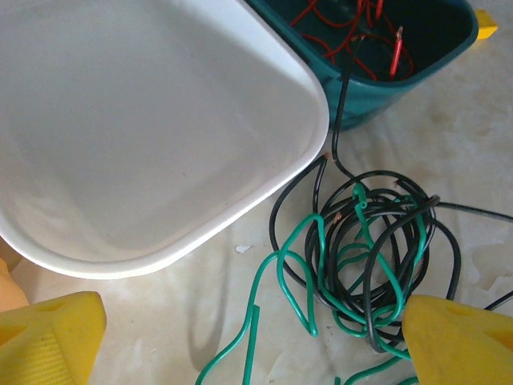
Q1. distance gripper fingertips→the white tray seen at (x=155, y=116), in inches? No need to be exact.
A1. 7

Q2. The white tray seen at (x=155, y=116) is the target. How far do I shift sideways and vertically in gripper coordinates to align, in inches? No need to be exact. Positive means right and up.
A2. -3, 1

